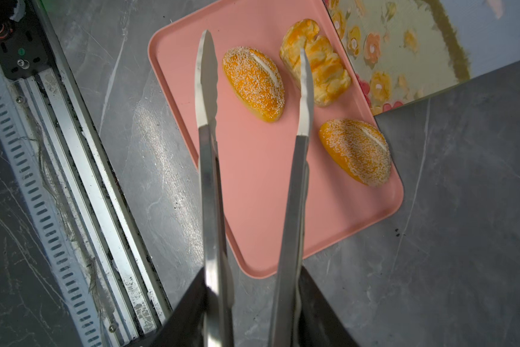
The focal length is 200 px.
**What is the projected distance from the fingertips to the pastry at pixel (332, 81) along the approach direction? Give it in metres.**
0.229 m ahead.

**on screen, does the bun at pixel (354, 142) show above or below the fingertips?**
The bun at pixel (354, 142) appears above the fingertips in the 2D image.

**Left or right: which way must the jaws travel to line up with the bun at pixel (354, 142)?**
Should be right.

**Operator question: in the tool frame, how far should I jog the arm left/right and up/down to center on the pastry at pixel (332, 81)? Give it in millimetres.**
Move the gripper 113 mm right and 54 mm up.

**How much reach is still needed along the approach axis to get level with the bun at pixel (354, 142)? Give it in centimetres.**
About 18.2 cm, forward only.

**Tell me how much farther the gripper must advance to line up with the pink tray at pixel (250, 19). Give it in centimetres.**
Close to 31.2 cm.

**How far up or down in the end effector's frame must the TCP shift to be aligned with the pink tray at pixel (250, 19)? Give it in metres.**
It's 0.131 m up.

